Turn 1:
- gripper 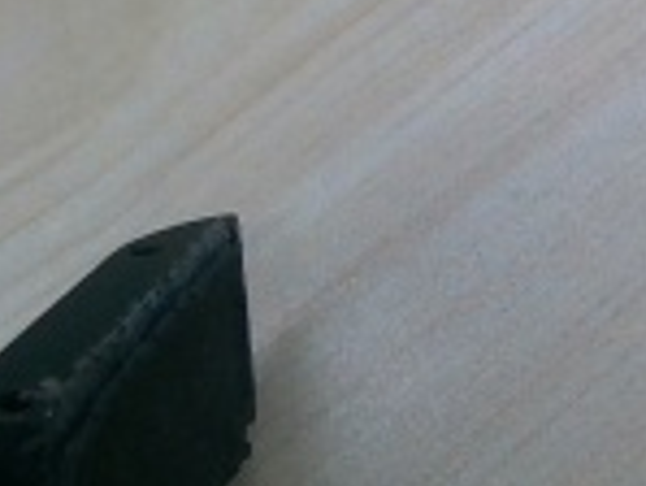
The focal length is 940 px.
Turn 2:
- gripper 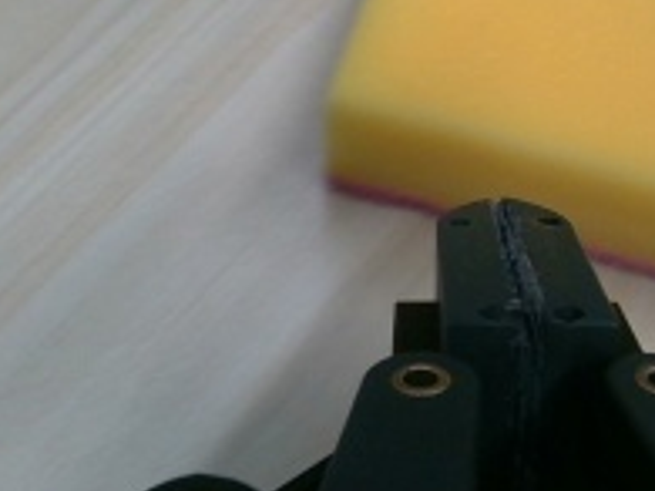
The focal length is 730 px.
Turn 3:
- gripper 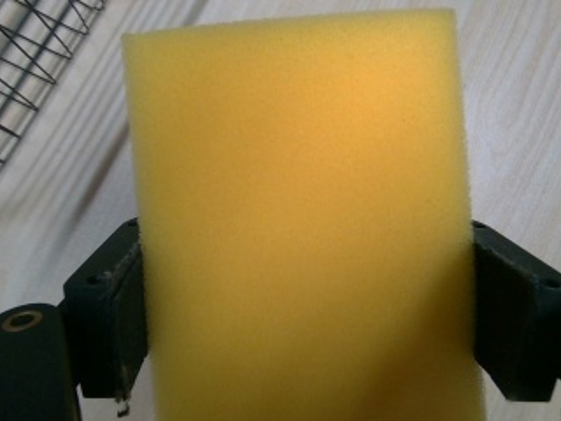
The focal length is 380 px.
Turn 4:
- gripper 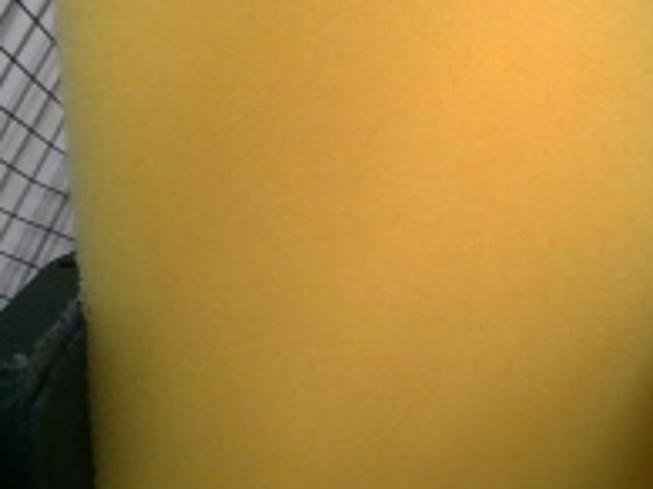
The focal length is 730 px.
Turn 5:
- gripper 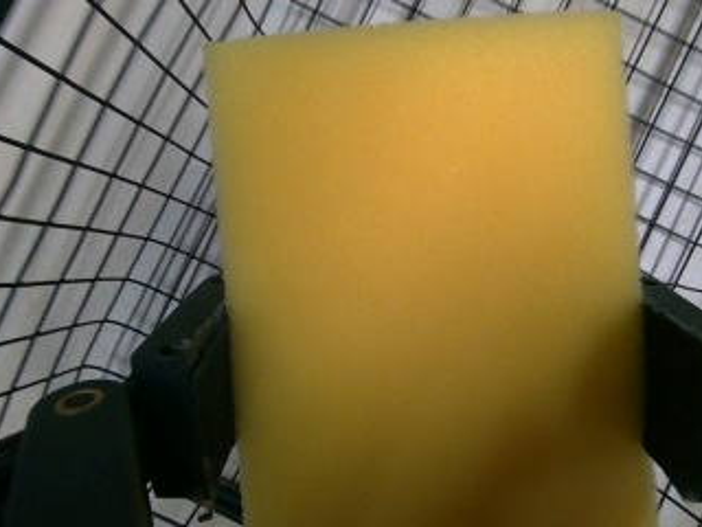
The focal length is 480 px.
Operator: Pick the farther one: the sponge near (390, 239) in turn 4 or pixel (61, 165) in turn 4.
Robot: pixel (61, 165) in turn 4
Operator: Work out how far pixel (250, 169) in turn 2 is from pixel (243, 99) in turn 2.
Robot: 1.9 cm
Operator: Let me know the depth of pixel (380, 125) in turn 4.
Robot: 7.0 cm
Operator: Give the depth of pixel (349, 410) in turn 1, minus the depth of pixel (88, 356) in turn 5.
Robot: -3.2 cm
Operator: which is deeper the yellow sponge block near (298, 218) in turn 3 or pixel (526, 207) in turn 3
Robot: pixel (526, 207) in turn 3
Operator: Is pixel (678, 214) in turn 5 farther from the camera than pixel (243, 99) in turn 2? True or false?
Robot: false
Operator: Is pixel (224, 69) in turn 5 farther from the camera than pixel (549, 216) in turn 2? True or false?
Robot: false
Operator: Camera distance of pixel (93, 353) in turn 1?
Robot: 7.1 cm
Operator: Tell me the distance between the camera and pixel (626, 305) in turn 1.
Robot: 10.6 cm
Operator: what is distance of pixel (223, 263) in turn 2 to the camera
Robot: 14.4 cm
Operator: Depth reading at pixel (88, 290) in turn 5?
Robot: 13.0 cm
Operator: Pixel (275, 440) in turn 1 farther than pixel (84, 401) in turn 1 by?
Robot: 4.1 cm
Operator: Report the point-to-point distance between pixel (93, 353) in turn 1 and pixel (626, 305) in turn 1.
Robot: 6.2 cm
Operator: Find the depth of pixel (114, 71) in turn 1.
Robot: 13.7 cm
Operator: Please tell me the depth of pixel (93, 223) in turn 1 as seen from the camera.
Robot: 12.6 cm
